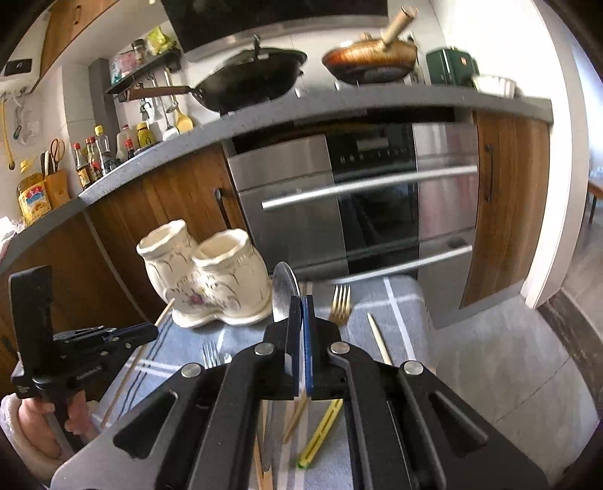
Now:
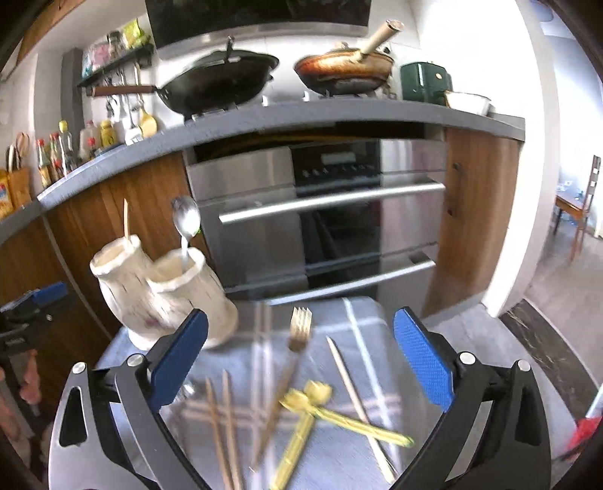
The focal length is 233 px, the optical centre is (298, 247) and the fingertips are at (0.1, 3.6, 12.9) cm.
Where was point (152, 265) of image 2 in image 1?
[197, 245]
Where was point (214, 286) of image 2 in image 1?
[257, 262]
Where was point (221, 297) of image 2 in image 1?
[263, 273]
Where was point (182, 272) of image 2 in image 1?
[227, 249]
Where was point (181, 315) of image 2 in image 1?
[226, 290]
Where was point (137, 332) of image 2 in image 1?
[181, 312]
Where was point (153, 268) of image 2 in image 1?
[198, 247]
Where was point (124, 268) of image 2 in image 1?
[170, 249]
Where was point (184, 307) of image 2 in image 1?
[228, 282]
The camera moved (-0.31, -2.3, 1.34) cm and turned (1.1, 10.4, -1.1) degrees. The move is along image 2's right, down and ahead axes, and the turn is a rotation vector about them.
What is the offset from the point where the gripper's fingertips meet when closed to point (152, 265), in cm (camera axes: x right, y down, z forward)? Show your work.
Same point in image 1: (197, 245)
Lens distortion: too large to triangulate
Depth by eye ≈ 25.6 cm
Right of the camera ≈ -18.8 cm
Down from the camera ≈ 2.3 cm
Offset = (right, down, depth) - fingertips = (-18.8, 2.3, 25.6) - (0.1, 3.6, 12.9) = (-18.9, -1.3, 12.7) cm
If I closed now, would that point be between the fingertips? no
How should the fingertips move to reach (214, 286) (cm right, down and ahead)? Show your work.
Same point in image 1: (257, 262)
Lens distortion: too large to triangulate
Depth by eye ≈ 26.4 cm
Right of the camera ≈ -10.1 cm
Down from the camera ≈ 4.7 cm
Offset = (right, down, depth) - fingertips = (-10.1, 4.7, 26.4) - (0.1, 3.6, 12.9) = (-10.2, 1.1, 13.5) cm
If I closed now, would that point be between the fingertips? no
